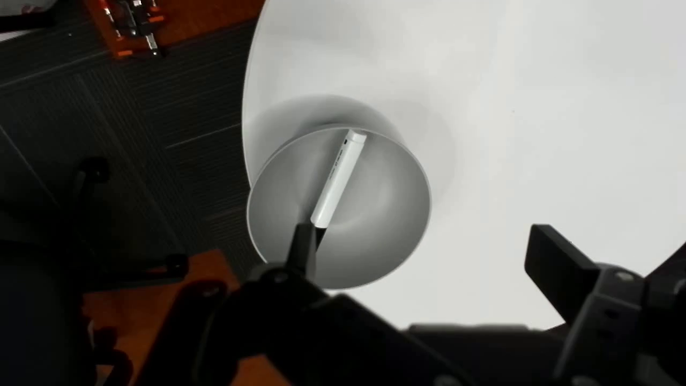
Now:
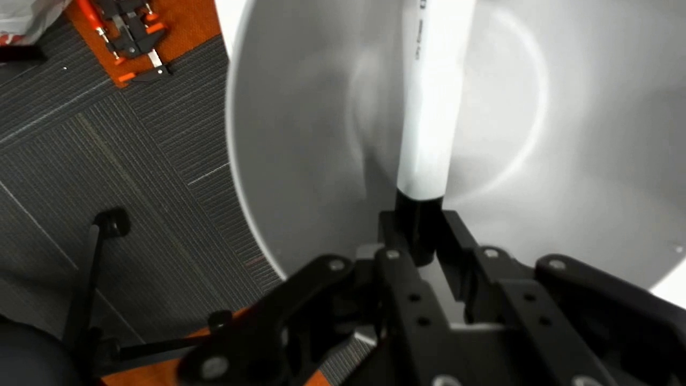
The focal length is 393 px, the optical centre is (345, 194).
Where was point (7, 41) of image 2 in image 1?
[28, 10]
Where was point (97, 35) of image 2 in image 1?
[104, 13]
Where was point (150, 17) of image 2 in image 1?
[153, 8]
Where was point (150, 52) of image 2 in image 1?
[148, 35]
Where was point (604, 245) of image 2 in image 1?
[379, 254]
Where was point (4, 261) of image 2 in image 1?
out of view
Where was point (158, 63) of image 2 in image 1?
[154, 46]
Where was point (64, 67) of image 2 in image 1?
[69, 34]
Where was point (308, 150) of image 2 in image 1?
[268, 203]
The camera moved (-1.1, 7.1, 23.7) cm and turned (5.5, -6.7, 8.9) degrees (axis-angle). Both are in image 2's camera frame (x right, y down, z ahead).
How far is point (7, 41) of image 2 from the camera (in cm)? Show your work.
In image 1: (28, 10)
Lens distortion: small
Without the rotation = (28, 10) rotated by (-5.5, 6.7, -8.9) degrees = (87, 108)
Shift in x = 87 - 7 = 80 px
Pixels from centre = 87 - 345 = -258 px
Depth = (focal length × move right - pixels from centre × move ahead) / shift = (393 × (-1.1) - (-258) × 23.7) / 80 = (-432.3 - (-6114.6)) / 80 = 5682.3 / 80 = 71.0 cm
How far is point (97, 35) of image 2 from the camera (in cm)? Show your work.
In image 1: (104, 13)
Lens distortion: small
Without the rotation = (104, 13) rotated by (-5.5, 6.7, -8.9) degrees = (150, 98)
Shift in y = 98 - 35 = 63 px
Pixels from centre = 98 - 194 = -96 px
Depth = (focal length × move down - pixels from centre × move ahead) / shift = (393 × 7.1 - (-96) × 23.7) / 63 = (2790.3 - (-2275.2)) / 63 = 5065.5 / 63 = 80.4 cm
